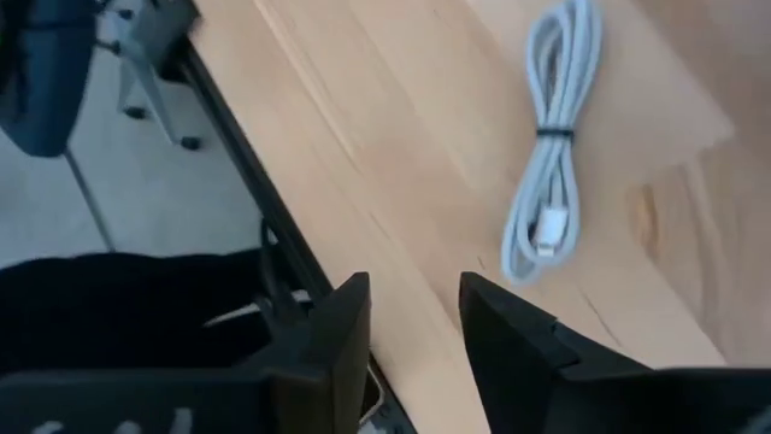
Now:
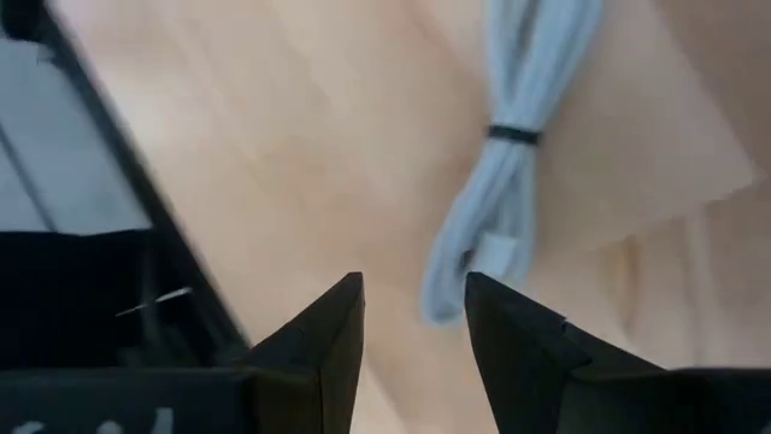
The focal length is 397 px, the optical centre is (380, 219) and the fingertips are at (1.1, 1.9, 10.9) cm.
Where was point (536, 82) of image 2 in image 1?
[565, 95]
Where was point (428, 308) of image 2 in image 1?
[509, 267]
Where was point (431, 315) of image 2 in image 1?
[512, 272]
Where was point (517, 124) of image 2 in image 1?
[555, 126]
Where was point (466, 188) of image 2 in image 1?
[526, 176]
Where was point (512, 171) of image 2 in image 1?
[556, 160]
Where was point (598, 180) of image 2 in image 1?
[619, 149]
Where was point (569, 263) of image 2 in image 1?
[604, 211]
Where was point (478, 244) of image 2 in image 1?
[539, 217]
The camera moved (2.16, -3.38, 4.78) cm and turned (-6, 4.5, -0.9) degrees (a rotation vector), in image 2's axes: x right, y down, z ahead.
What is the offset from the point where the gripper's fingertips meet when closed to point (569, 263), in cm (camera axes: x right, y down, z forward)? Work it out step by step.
Same point in image 1: (604, 211)
Lens distortion: small
With the camera's turn undone = (604, 211) rotated by (6, -4.5, 0.9) degrees = (566, 173)
Shift in y = 173 - 263 = -90 px
Pixels from centre = 173 - 219 = -46 px
Depth = (focal length · move down - pixels from centre · move ahead) / shift = (397 · (-3.38) - (-46) · 4.78) / (-90) = (-1341.86 - (-219.88)) / (-90) = -1121.98 / (-90) = 12.5 cm
Right of the camera = (x - centre x) · depth / focal length = (569 - 380) · 12.5 / 397 = 6.0 cm
Down from the camera = (y - centre y) · depth / focal length = (263 - 219) · 12.5 / 397 = 1.4 cm
From the fingertips = (right, down, depth) - fingertips = (6.0, 1.4, 12.5) - (1.1, 1.9, 10.9) = (4.9, -0.5, 1.6) cm
Between the fingers? no
